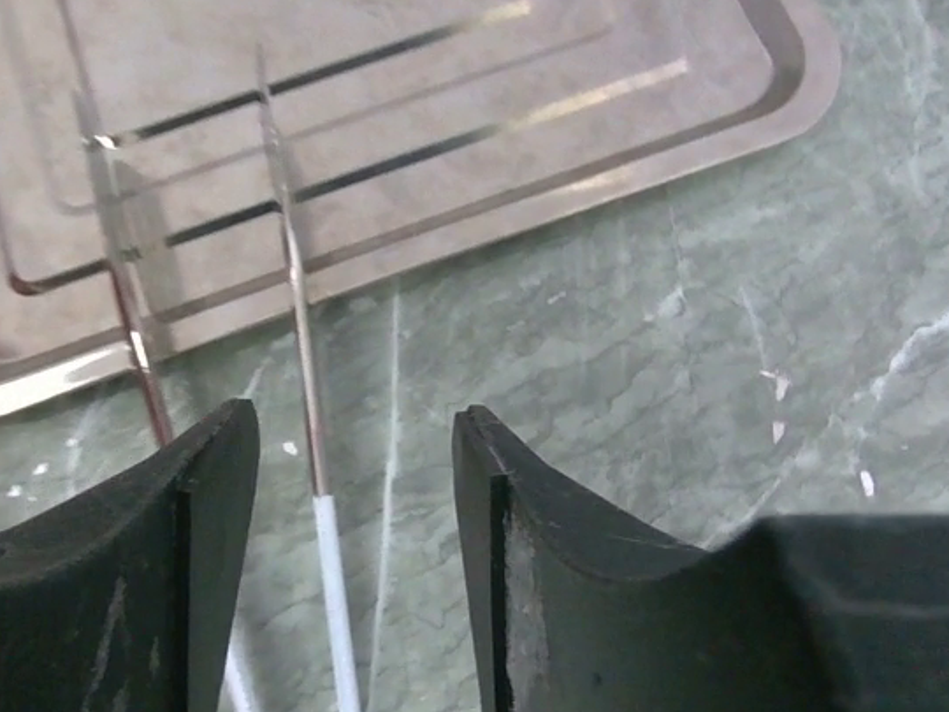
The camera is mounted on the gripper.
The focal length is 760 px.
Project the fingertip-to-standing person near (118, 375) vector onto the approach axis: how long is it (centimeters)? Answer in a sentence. I can't spot any standing person.
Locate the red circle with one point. I don't see a red circle.
